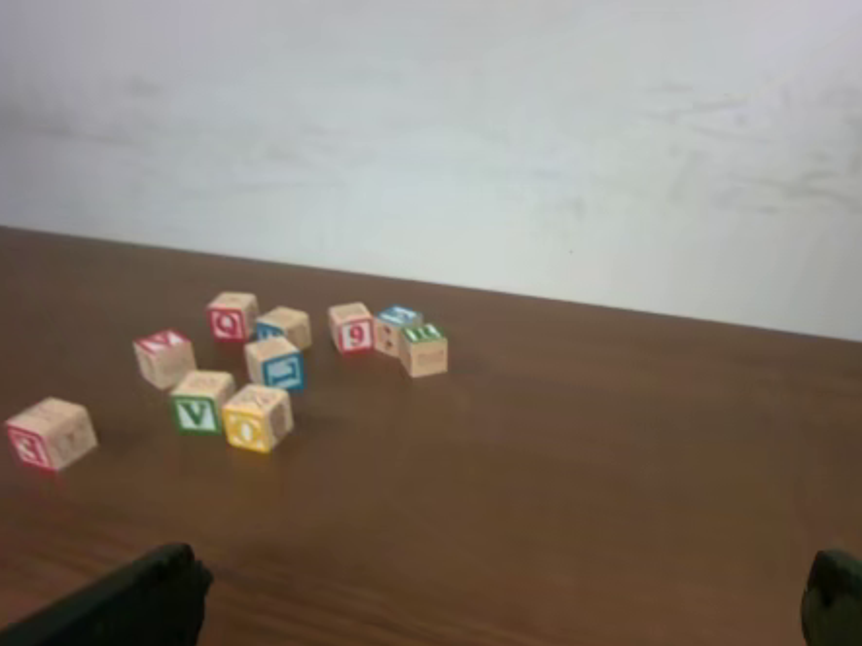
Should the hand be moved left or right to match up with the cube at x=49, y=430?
The cube at x=49, y=430? left.
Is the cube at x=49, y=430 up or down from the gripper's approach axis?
It's down.
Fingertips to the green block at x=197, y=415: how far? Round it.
38 cm.
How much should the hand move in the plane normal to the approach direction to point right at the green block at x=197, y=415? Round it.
It's 20 cm left and 14 cm down.
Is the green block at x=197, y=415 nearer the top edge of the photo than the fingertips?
Yes.
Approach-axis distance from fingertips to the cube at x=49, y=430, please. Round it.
24 cm from the fingertips.
